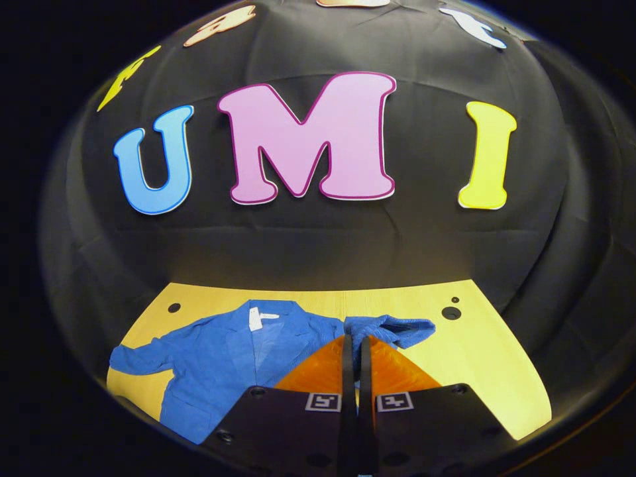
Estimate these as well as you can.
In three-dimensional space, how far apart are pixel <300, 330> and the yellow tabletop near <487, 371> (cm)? 45.4 cm
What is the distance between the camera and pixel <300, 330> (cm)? 47.7 cm
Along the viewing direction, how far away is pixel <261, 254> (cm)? 55.9 cm
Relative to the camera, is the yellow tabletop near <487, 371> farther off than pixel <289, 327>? no
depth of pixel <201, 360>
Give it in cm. 37.5 cm
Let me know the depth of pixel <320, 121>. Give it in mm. 341 mm
